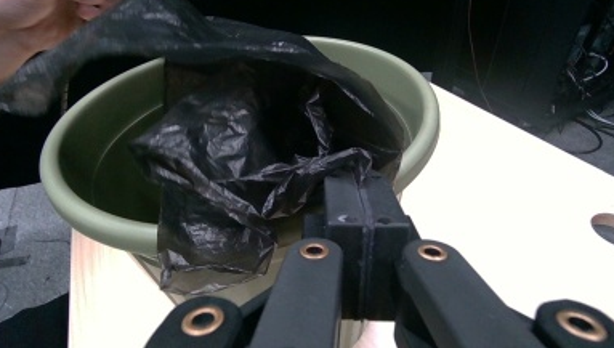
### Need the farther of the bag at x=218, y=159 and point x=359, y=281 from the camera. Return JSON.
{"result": "bag at x=218, y=159"}

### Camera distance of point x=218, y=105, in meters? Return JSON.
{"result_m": 0.113}

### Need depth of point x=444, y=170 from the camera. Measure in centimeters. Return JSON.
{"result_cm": 44.4}

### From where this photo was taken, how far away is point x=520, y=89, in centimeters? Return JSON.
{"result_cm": 150.8}

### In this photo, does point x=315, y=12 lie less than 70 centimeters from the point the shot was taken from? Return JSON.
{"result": false}

